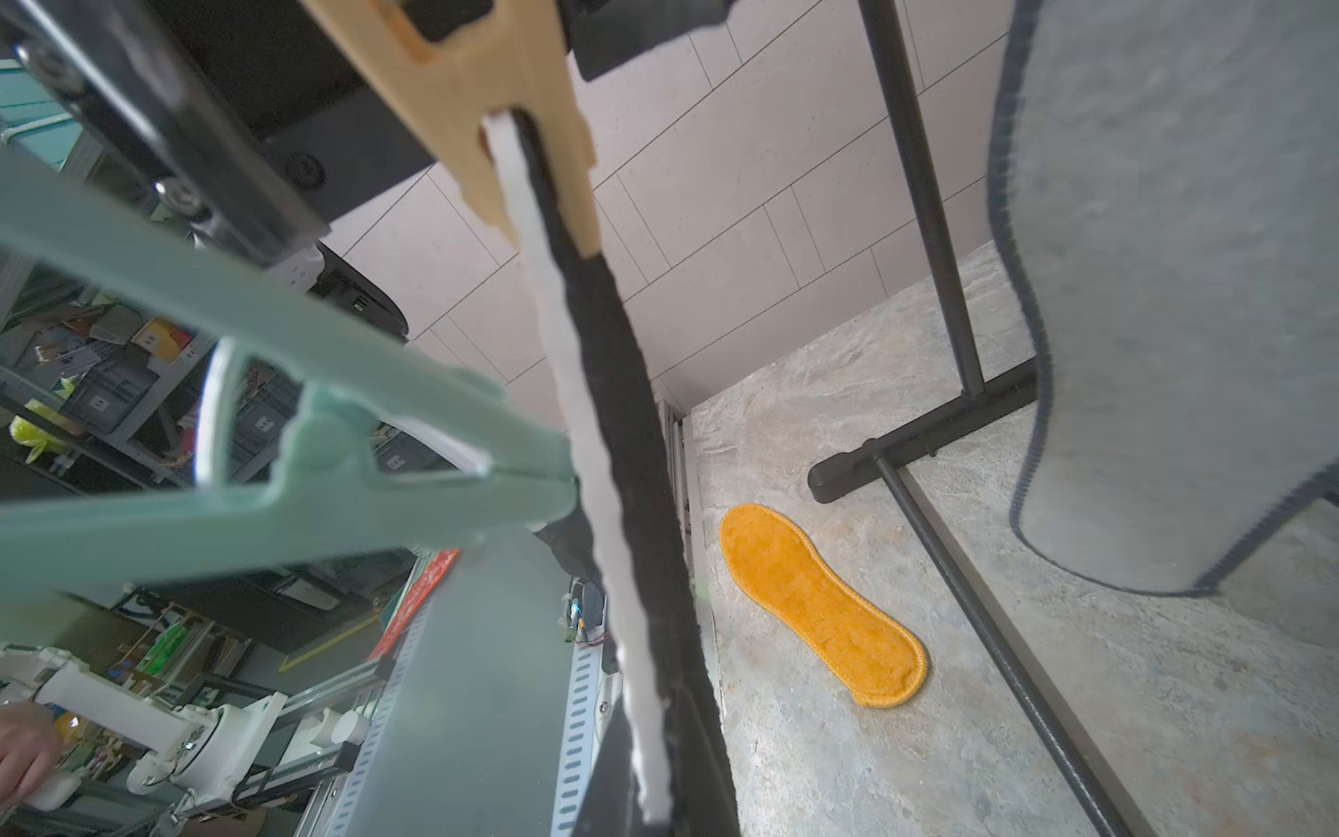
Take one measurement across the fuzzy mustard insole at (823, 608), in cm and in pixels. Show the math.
Real size ≈ 24.1 cm
Edge pixels: (727, 513), (911, 695)
Size in pixels = √((911 − 727)² + (695 − 513)²) = 259 px
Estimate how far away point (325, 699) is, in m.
0.818
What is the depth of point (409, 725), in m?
0.644
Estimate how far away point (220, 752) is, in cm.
81.5
